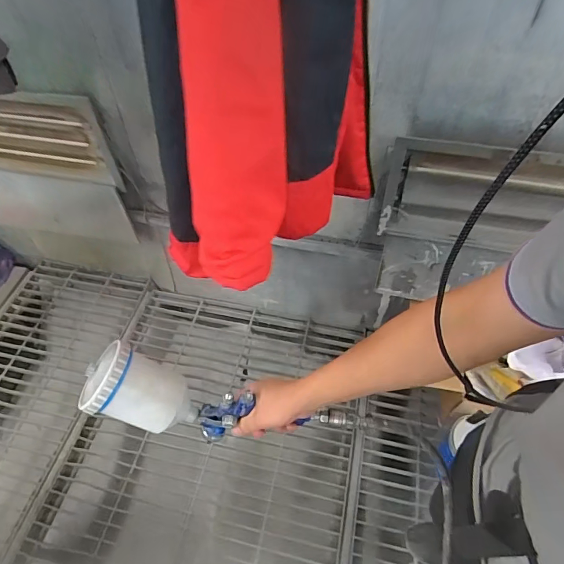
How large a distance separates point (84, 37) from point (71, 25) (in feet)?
0.112

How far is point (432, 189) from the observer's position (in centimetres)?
112.9

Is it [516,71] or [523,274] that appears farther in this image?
[516,71]

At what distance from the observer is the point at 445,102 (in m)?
0.941

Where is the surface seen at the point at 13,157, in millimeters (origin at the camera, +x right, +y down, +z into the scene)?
(-882, -408, 1381)

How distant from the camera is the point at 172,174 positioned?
2.273 ft

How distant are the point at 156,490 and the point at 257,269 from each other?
3.836 feet

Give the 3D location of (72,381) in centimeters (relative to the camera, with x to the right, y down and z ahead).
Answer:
(-79.0, 37.7, 158.5)

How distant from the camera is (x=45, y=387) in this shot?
1.586 meters

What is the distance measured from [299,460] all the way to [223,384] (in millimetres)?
392

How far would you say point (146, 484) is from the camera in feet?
4.400

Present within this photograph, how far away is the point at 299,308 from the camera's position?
5.641ft

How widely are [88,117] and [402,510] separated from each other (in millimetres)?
1488

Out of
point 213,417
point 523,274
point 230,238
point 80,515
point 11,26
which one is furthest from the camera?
point 80,515

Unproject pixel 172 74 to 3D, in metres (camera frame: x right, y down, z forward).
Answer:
(-0.145, -0.276, 0.559)

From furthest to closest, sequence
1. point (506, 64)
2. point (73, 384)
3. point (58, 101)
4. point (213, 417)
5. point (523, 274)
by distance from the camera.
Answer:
point (73, 384) > point (58, 101) > point (506, 64) > point (213, 417) > point (523, 274)

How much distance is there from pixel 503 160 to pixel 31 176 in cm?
145.3

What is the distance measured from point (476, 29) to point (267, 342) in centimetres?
121.3

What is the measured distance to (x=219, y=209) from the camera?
1.399ft

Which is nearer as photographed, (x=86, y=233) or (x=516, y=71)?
(x=516, y=71)

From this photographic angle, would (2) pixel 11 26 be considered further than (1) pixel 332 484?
No

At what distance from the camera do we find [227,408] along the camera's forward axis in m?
0.603

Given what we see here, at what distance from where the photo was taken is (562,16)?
79.1 cm
